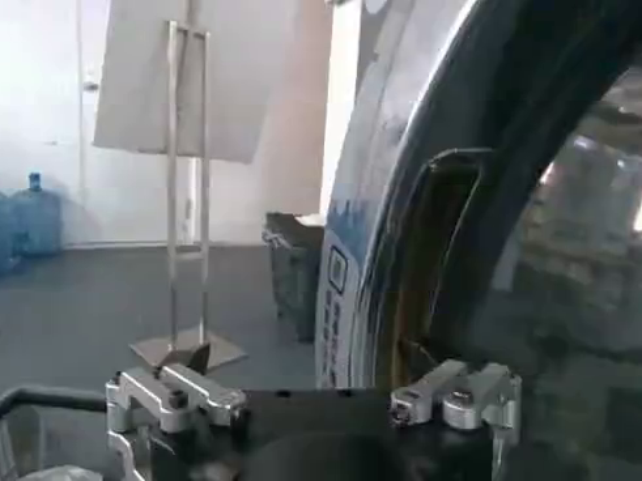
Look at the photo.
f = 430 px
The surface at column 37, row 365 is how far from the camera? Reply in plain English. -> Roughly 1.30 metres from the viewpoint.
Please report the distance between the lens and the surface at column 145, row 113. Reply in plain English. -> Approximately 1.27 metres.
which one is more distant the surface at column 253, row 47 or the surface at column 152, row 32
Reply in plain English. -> The surface at column 253, row 47, by depth.
